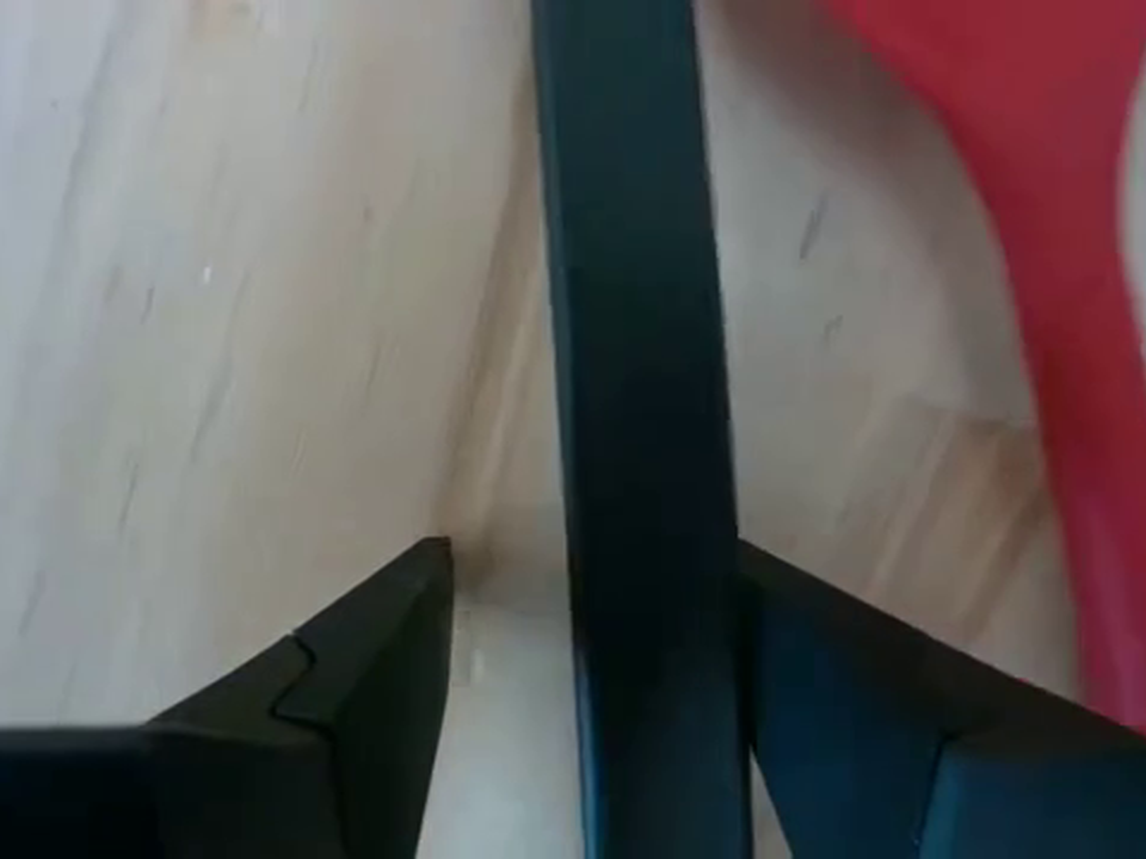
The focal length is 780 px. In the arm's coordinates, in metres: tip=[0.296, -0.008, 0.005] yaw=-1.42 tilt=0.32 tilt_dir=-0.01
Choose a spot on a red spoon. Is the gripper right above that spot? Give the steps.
Red spoon: at (1020, 68)
Going straight down, the gripper lands at: (586, 570)
Error right in the image ≈ 0.049 m
Error up in the image ≈ 0.063 m
Image right, in the arm's axes = (cos(yaw), sin(yaw)) = (cos(-1.42), sin(-1.42)) = (0.150, -0.989)
Image up, in the arm's axes = (-sin(yaw), cos(yaw)) = (0.989, 0.150)
Move = error right × image right + error up × image up = 0.049 × (0.150, -0.989) + 0.063 × (0.989, 0.150) = (0.070, -0.039) m
New position = tip + move = (0.296, -0.008) + (0.070, -0.039) = (0.366, -0.047) m
Distance to move = √(0.070² + (-0.039)²) = 0.080 m
Lined up (within 0.02 m)? 0.080 ≥ 0.02, so no
